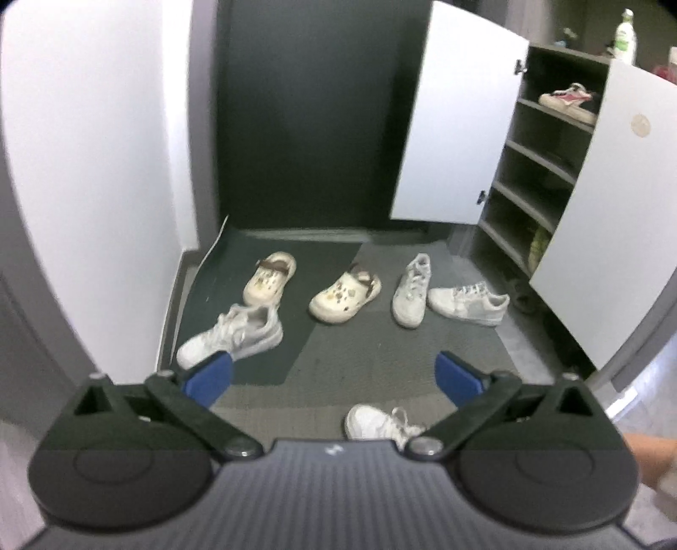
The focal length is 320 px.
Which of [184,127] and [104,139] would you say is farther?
[184,127]

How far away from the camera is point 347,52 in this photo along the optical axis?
0.84m

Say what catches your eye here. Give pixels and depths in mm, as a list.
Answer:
- entrance mat (372,355): 819 mm
- cream clog (271,281): 930 mm
- shoe cabinet (533,169): 968 mm
- white sneaker (231,334): 722 mm

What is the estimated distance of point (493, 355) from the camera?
2.768 feet

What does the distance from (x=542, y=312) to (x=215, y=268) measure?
120.2 centimetres

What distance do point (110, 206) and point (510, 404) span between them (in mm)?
627

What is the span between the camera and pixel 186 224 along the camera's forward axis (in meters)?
0.97

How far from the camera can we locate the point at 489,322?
0.89 metres

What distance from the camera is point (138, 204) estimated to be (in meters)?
0.60

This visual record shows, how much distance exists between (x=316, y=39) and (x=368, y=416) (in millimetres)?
1102

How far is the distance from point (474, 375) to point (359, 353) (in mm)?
734

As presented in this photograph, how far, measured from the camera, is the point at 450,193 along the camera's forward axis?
101.7cm

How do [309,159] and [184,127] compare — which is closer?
[184,127]

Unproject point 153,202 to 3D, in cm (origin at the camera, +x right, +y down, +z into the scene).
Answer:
(-48.0, -21.0, 70.1)

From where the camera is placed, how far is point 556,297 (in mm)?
726

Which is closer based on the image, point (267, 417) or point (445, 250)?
point (267, 417)

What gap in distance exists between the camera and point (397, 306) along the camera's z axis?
35.84 inches

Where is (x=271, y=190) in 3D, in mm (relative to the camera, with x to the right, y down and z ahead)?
(-250, -347, 1127)
